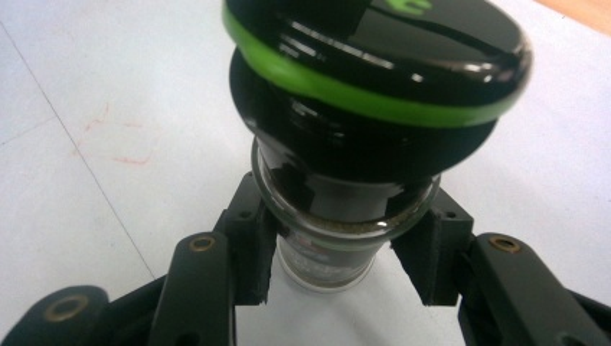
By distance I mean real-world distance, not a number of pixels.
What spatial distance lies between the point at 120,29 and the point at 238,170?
144 mm

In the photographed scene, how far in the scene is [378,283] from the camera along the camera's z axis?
0.132 meters

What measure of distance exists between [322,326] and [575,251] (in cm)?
11.7

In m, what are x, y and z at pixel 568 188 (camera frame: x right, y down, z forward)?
(0.129, 0.008, 0.152)

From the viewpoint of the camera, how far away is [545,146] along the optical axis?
16.4 centimetres

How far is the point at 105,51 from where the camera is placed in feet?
0.663

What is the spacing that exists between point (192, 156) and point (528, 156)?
0.174m

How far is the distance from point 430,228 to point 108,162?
160 mm

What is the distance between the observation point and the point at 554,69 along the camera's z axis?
190mm

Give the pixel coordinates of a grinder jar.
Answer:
(339, 238)

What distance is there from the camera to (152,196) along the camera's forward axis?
15.2 centimetres

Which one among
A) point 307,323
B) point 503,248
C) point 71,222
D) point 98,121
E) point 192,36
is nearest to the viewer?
point 503,248

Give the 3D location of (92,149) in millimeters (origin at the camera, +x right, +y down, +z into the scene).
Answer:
(-113, -12, 166)

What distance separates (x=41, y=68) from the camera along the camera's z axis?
195 mm

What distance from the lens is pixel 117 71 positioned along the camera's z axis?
194mm

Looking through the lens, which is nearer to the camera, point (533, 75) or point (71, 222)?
point (71, 222)

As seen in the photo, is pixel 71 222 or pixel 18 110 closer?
pixel 71 222

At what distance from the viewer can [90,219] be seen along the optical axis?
0.482 feet
